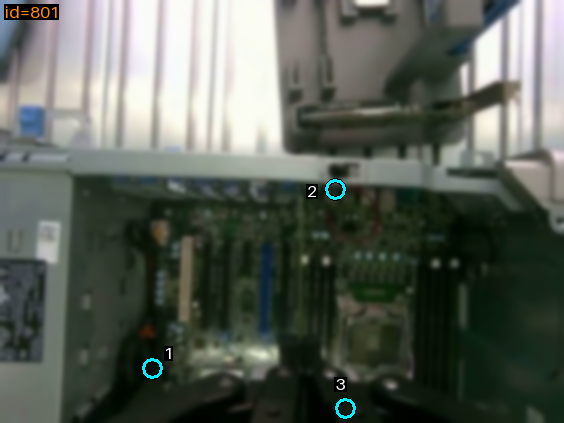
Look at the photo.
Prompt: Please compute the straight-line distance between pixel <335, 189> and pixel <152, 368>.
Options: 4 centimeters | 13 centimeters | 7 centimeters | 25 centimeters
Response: 25 centimeters

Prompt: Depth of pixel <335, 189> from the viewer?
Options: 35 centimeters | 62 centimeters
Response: 35 centimeters

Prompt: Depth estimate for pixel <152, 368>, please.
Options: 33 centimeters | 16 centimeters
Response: 33 centimeters

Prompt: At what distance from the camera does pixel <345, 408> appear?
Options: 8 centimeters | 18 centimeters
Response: 8 centimeters

